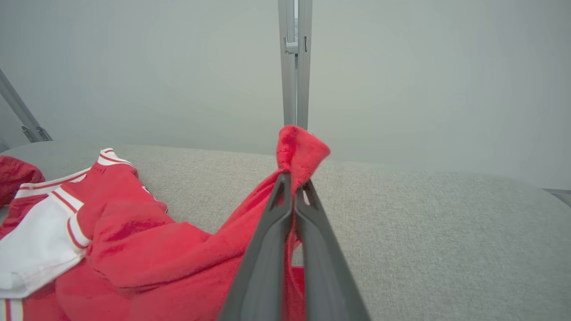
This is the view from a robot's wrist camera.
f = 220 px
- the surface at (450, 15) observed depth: 37 cm
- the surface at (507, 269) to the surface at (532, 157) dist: 46 cm
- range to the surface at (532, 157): 48 cm
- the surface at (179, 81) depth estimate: 54 cm
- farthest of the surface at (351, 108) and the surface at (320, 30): the surface at (351, 108)
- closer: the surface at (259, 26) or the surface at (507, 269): the surface at (507, 269)
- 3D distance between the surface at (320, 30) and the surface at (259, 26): 12 cm
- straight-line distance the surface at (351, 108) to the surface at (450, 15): 23 cm
